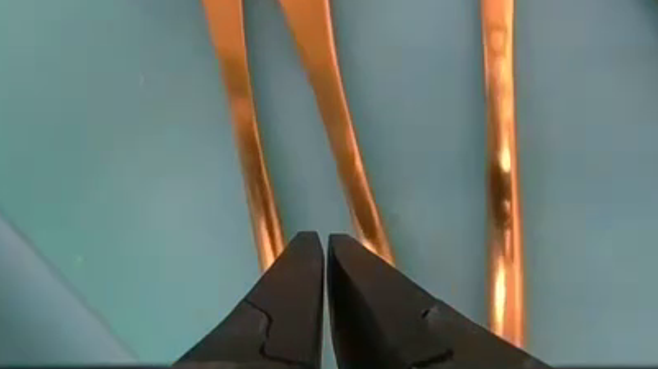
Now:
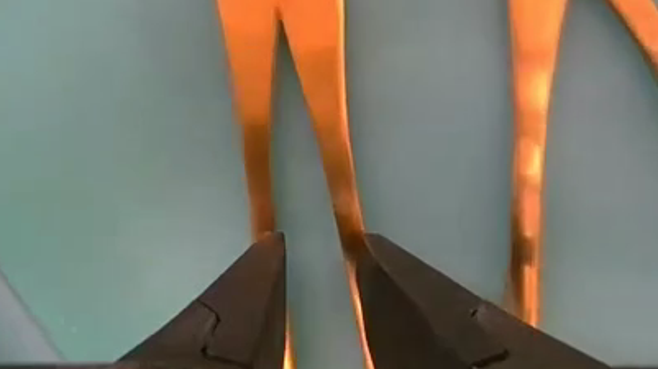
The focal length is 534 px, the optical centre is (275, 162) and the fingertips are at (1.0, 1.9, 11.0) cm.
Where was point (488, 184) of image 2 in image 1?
[463, 97]
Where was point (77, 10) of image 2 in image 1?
out of view
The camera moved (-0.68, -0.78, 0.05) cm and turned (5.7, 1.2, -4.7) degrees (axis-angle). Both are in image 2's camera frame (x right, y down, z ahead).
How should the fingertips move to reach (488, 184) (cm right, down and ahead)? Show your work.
Same point in image 1: (463, 97)
Lens distortion: small
Corrected for the turn = (463, 97) rotated by (-5.7, -1.2, 4.7) degrees = (452, 166)
Disparity in x = 452 - 488 = -36 px
Pixels from centre = 452 - 275 = 177 px
Depth = (focal length * move right - pixels from centre * move ahead) / disparity = (534 * (-0.68) - 177 * 0.05) / (-36) = (-363.12 - 8.85) / (-36) = -371.97 / (-36) = 10.3 cm
Right of the camera = (x - centre x) * depth / focal length = (488 - 275) * 10.3 / 534 = 4.1 cm
Down from the camera = (y - centre y) * depth / focal length = (184 - 162) * 10.3 / 534 = 0.4 cm
From the fingertips = (right, down, depth) - fingertips = (4.1, 0.4, 10.3) - (1.0, 1.9, 11.0) = (3.1, -1.5, -0.7) cm
If I closed now, would that point be between the fingertips? maybe
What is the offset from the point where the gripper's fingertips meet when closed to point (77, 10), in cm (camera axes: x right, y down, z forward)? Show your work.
Same point in image 1: out of view, so can't triangulate
Depth ≈ 12.0 cm
Right of the camera = (x - centre x) * depth / focal length = (77 - 275) * 12.0 / 534 = -4.4 cm
Down from the camera = (y - centre y) * depth / focal length = (10 - 162) * 12.0 / 534 = -3.4 cm
From the fingertips = (right, down, depth) - fingertips = (-4.4, -3.4, 12.0) - (1.0, 1.9, 11.0) = (-5.4, -5.3, 1.0) cm
If I closed now, would that point be between the fingertips? no
